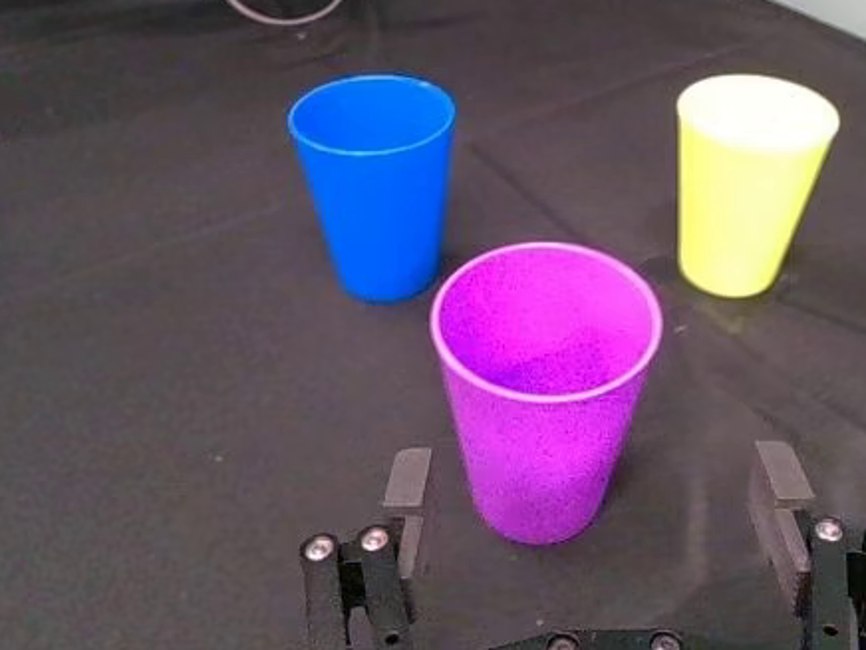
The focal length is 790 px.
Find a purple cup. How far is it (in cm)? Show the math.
Position in the image: (543, 328)
Opposite edges: (479, 511), (573, 245)
Apparent size = sqrt((573 - 479)**2 + (511 - 245)**2) = 282 px
Physical size ~ 9.0 cm
Depth = focal length * physical size / apparent size = 790 * 9.0 / 282 = 25.2 cm
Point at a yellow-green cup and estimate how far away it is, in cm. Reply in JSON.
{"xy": [741, 209], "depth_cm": 31.4}
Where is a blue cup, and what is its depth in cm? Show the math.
Position in the image: (370, 132)
Opposite edges: (371, 76), (371, 301)
Apparent size = 301 - 76 = 225 px
Physical size ~ 9.5 cm
Depth = focal length * physical size / apparent size = 790 * 9.5 / 225 = 33.4 cm
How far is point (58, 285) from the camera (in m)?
0.338
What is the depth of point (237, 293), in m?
0.339
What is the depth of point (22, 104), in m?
0.462
